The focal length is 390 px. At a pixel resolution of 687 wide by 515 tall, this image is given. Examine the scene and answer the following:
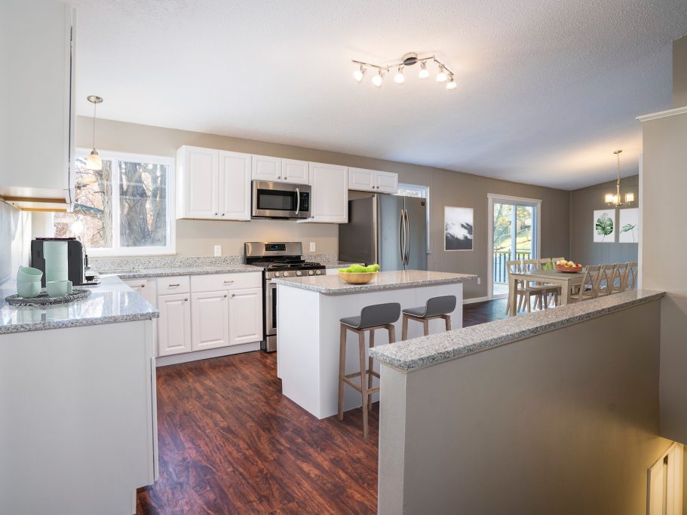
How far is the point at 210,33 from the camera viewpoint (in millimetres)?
2474

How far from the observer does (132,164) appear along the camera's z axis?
12.9 feet

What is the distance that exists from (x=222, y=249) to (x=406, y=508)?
3.74 m

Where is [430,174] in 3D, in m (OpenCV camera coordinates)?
(1.45, -1.39, 6.54)

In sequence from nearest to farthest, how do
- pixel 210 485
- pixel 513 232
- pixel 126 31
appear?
pixel 210 485 < pixel 126 31 < pixel 513 232

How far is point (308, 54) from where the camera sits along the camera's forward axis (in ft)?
9.21

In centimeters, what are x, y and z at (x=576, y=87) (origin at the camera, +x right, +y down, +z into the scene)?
(222, -162, 376)

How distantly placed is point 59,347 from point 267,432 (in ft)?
4.27

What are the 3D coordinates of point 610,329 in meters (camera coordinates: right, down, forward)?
(1.37, 0.37, 2.03)

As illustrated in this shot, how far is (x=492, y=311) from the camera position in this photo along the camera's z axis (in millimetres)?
6471

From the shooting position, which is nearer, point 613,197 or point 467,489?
point 467,489

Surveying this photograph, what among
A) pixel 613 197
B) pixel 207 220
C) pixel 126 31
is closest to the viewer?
pixel 126 31

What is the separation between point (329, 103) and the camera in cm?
373

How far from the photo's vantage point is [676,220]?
8.20 feet

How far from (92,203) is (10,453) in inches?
117

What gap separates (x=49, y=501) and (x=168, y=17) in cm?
252

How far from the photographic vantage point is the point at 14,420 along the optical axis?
141cm

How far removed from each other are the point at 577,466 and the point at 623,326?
0.82m

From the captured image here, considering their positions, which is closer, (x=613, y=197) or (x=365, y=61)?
(x=365, y=61)

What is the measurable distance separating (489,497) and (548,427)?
445 mm

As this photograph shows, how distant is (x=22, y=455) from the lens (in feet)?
4.68

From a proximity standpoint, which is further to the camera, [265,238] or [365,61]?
[265,238]

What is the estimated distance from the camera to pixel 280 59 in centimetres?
287
